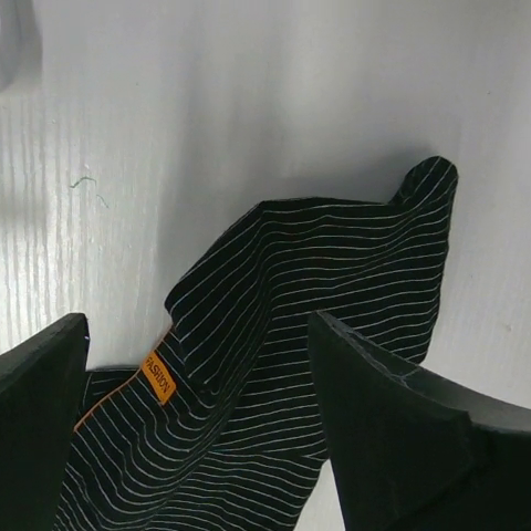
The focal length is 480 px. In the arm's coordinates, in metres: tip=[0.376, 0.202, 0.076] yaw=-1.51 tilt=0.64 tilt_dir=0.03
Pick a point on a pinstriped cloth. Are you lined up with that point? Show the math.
Pinstriped cloth: pixel (204, 461)
Where the gripper would land if lowered straight down: (193, 284)
Error right in the image ≈ 0.006 m
Error up in the image ≈ -0.090 m
Image right, in the arm's axes = (cos(yaw), sin(yaw)) = (cos(-1.51), sin(-1.51)) = (0.061, -0.998)
Image up, in the arm's axes = (-sin(yaw), cos(yaw)) = (0.998, 0.061)
Move = error right × image right + error up × image up = 0.006 × (0.061, -0.998) + (-0.090) × (0.998, 0.061) = (-0.089, -0.011) m
Target = tip + move = (0.376, 0.202) + (-0.089, -0.011) = (0.287, 0.191) m
Length of the move = √((-0.089)² + (-0.011)²) = 0.090 m
Lined up (within 0.02 m)? 0.090 ≥ 0.02, so no
